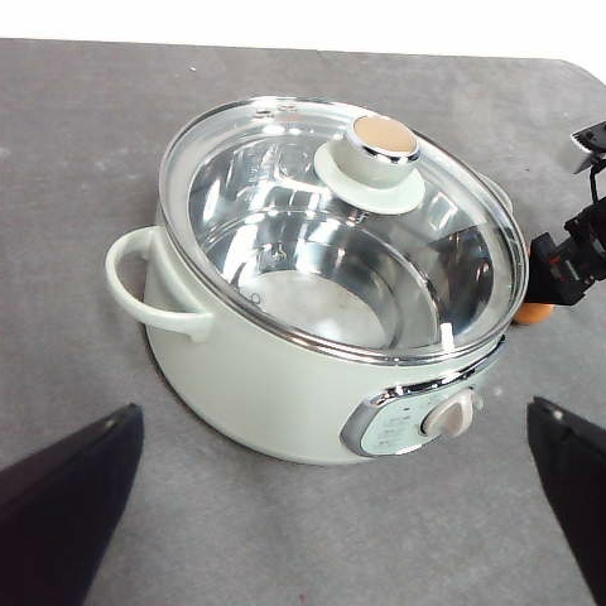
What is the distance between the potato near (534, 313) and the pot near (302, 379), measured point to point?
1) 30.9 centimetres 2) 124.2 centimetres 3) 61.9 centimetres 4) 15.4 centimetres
1
